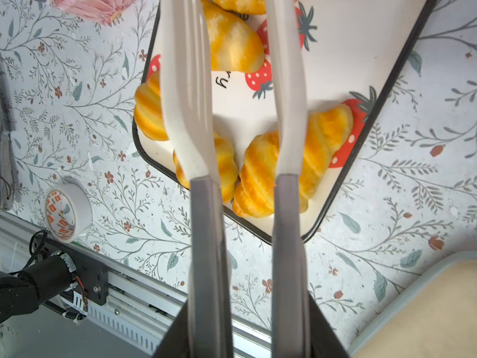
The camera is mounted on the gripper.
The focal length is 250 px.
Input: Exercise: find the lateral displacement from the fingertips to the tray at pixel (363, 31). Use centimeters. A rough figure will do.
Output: Right by 10 cm
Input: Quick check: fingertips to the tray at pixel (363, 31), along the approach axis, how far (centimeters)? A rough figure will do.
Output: Approx. 19 cm
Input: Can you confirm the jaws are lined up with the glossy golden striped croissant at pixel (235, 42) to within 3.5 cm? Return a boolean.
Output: False
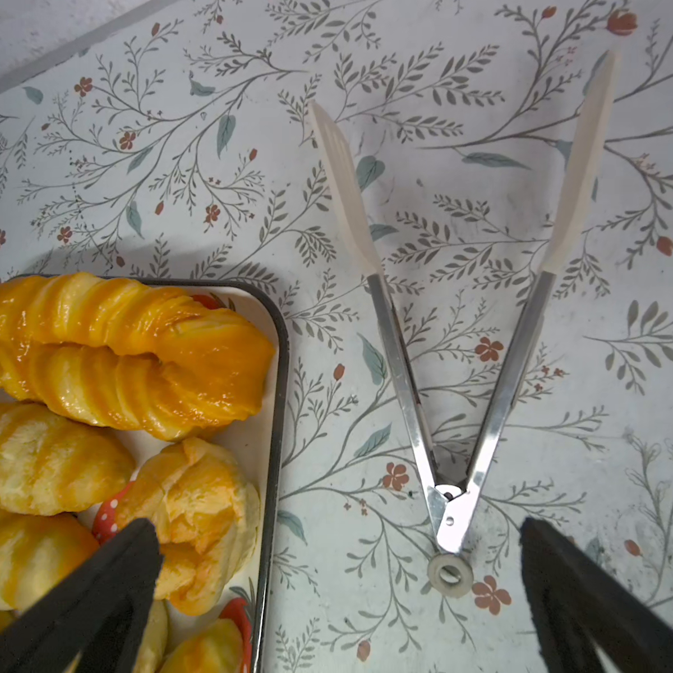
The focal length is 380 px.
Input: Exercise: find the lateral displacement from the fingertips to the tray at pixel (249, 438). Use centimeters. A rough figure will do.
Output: Left by 6 cm
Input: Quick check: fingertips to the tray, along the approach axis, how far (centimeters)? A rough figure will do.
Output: Approx. 13 cm
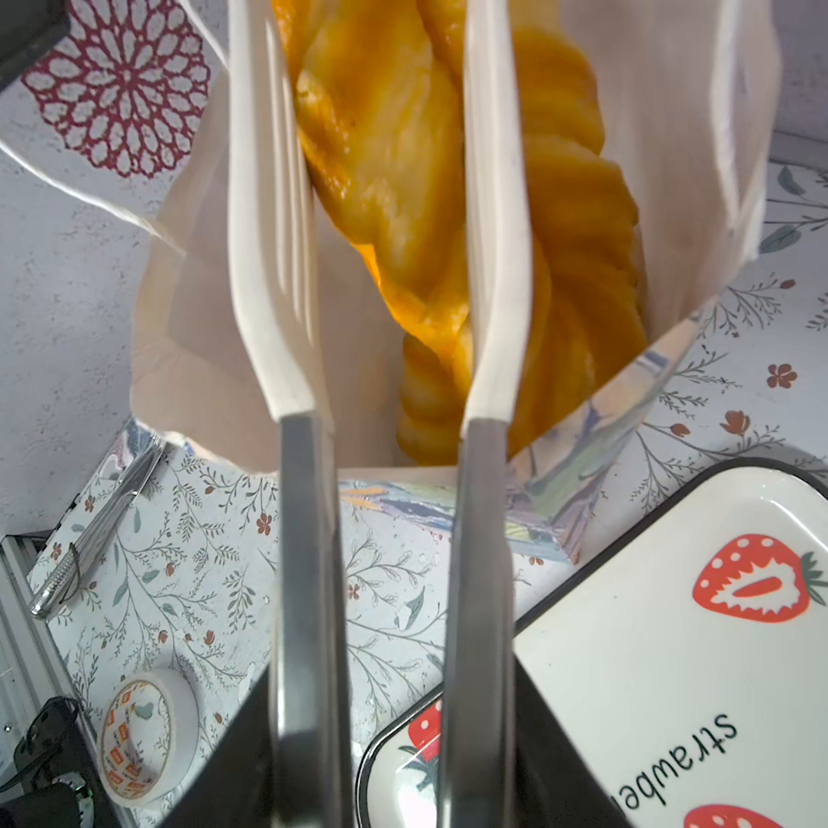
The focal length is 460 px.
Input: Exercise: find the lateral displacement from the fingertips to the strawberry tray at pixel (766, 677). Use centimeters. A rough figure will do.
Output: Right by 21 cm
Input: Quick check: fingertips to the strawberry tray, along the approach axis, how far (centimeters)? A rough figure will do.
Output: Approx. 11 cm
